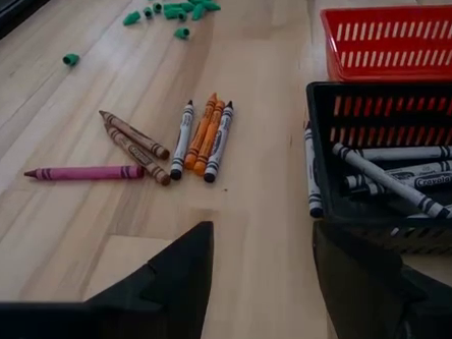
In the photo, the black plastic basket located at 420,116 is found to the right of the gripper.
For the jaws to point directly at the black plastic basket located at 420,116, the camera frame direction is up.
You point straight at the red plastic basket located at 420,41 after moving 153 millimetres to the right and 73 millimetres up.
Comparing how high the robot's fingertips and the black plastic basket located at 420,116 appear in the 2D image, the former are lower.
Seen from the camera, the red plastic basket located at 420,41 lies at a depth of 295 millimetres.
